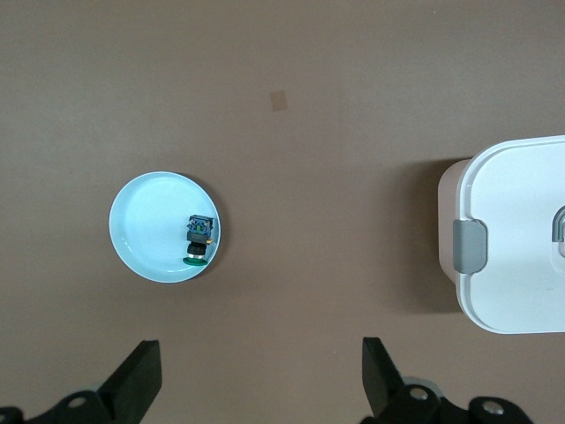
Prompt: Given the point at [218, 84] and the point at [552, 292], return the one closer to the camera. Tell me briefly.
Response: The point at [552, 292], I think.

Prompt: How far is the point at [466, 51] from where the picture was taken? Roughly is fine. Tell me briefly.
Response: Around 514 millimetres.

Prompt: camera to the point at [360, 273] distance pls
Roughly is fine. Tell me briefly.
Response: 575 millimetres from the camera.

